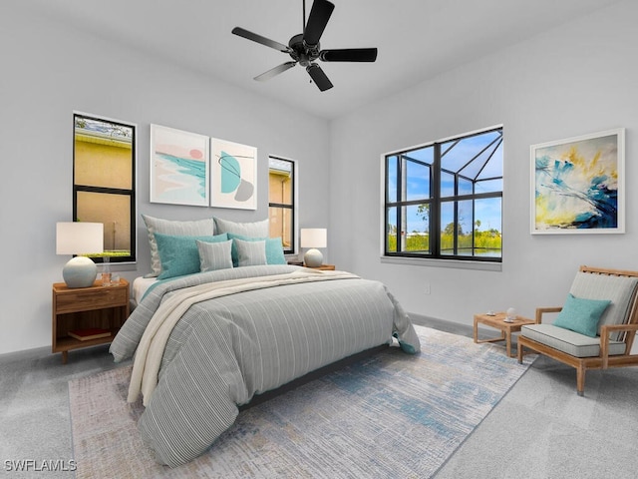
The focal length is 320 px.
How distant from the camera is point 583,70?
2938 millimetres

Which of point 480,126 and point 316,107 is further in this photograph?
point 316,107

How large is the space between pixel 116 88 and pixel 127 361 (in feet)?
8.90

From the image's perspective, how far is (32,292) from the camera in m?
2.90

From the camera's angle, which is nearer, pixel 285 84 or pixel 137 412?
pixel 137 412

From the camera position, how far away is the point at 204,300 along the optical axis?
2.01 meters

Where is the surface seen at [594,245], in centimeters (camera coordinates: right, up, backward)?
(246, -6, -288)

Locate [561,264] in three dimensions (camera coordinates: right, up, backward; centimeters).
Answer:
(232, -24, -308)

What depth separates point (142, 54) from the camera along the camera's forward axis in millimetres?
3504

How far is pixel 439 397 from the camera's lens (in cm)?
215

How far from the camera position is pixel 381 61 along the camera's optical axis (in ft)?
12.1

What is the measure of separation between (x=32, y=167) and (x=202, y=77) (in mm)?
2081

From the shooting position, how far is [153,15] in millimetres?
2922

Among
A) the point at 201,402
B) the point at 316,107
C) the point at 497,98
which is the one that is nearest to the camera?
the point at 201,402

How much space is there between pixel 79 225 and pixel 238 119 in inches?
94.8

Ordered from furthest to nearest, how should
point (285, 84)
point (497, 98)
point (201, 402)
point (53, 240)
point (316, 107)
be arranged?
point (316, 107) > point (285, 84) > point (497, 98) > point (53, 240) > point (201, 402)

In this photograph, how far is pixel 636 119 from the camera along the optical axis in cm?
267

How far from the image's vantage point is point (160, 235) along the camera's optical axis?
319 cm

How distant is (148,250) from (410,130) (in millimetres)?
3608

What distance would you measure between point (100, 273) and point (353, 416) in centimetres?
287

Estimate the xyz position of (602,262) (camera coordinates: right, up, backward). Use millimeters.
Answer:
(2498, -206, -2840)

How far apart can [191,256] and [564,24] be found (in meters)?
4.18

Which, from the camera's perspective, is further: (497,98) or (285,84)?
(285,84)
